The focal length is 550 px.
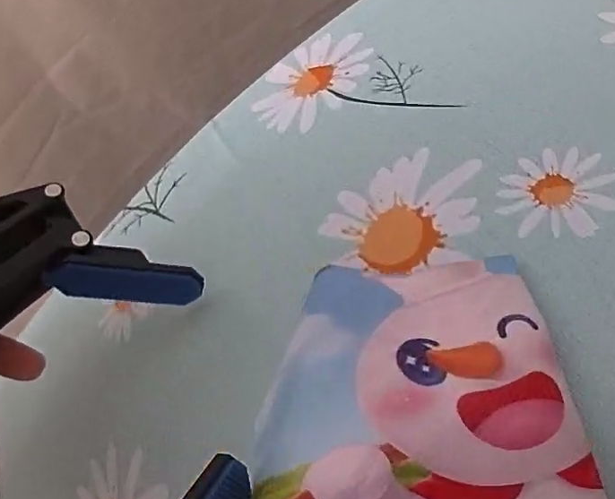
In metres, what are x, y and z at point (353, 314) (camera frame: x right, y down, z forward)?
(0.012, 0.017, 0.141)

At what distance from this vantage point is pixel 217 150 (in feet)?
0.85

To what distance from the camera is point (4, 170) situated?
0.43m

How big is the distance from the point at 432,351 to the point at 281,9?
0.43 meters

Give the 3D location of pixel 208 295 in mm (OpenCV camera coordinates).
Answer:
(-39, 17, 214)

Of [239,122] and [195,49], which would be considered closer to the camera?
[239,122]

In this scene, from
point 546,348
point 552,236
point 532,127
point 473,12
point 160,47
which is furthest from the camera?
point 160,47

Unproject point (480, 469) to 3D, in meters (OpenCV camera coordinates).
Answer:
(0.035, 0.047, 0.106)

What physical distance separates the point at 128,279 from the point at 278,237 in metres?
0.06

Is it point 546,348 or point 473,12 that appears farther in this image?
point 473,12

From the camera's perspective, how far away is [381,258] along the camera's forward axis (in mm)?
178

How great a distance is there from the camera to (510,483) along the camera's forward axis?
105mm

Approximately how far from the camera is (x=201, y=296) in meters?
0.22

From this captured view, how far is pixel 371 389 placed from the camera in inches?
4.77

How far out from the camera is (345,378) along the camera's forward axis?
125 millimetres

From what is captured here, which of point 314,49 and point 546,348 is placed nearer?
point 546,348

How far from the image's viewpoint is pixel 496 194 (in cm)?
16.8

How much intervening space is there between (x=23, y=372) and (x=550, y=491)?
0.582 feet

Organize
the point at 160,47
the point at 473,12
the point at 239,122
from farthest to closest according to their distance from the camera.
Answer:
the point at 160,47 → the point at 239,122 → the point at 473,12

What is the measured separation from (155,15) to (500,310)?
1.321 ft

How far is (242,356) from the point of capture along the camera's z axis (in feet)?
0.62

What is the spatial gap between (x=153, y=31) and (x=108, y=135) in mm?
99

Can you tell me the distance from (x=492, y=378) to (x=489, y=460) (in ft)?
0.07
